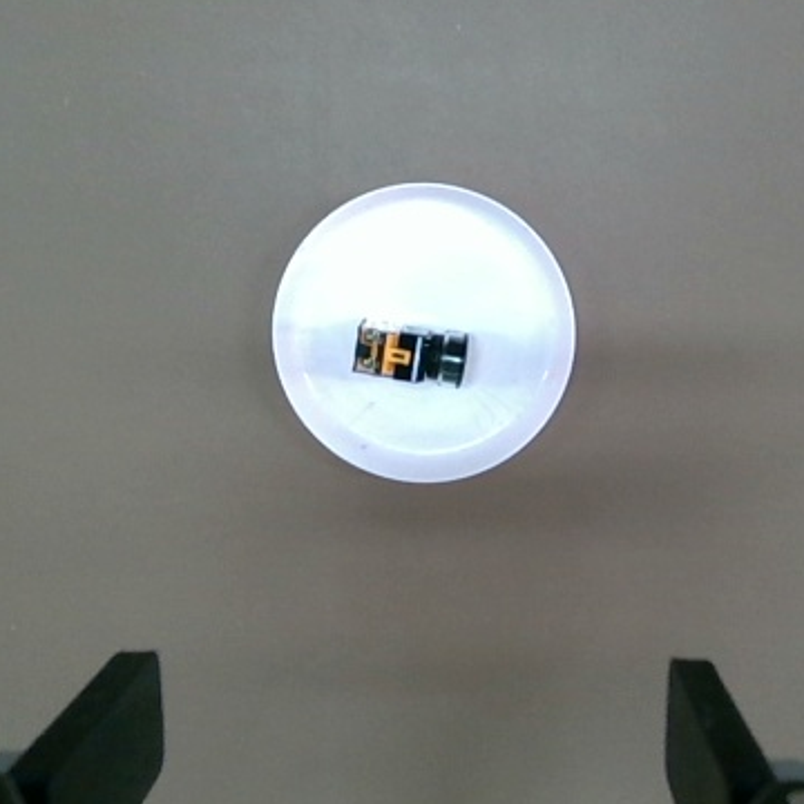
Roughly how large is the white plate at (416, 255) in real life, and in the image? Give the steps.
Actual size ≈ 18.4 cm
Edge pixels: (273, 332), (575, 332)
Size in the image = 575 − 273 = 302 px
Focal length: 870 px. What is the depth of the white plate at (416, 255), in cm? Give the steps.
Depth = focal length × actual size / size in the image = 870 × 18.4 / 302 = 53.0 cm
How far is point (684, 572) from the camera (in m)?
0.572
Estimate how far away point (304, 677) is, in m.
0.585
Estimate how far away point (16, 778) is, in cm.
11.5
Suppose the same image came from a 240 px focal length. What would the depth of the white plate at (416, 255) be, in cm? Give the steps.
Depth = focal length × actual size / size in the image = 240 × 18.4 / 302 = 14.6 cm
